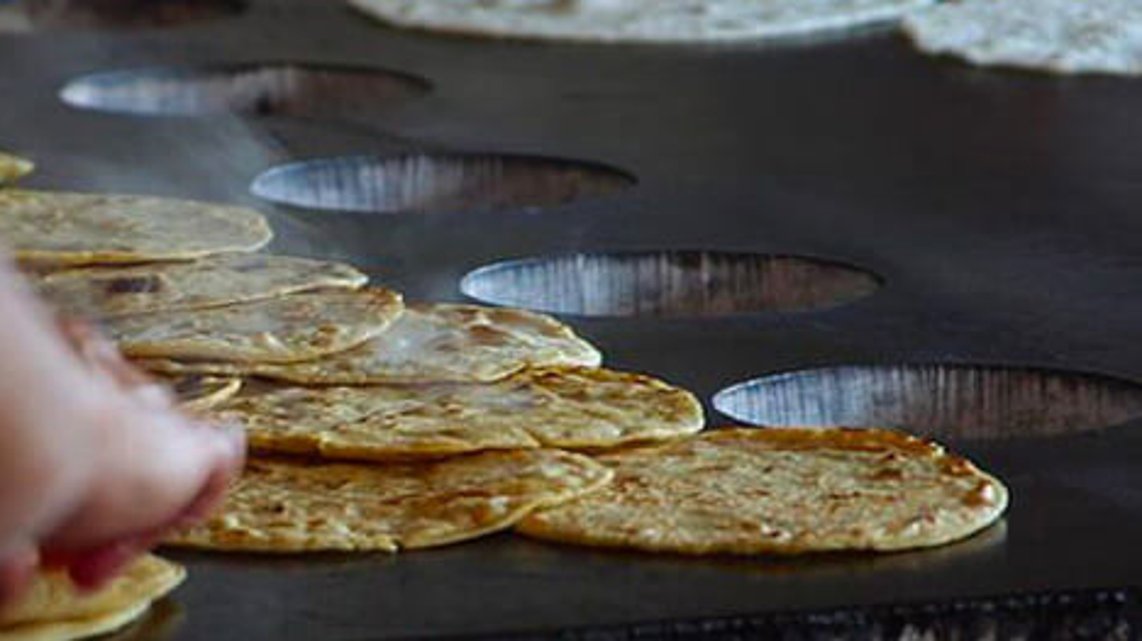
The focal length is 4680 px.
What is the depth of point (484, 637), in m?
1.210
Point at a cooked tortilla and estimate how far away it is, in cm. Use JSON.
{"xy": [779, 493], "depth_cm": 132.9}
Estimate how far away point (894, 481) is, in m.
1.338
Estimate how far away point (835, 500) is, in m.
1.322
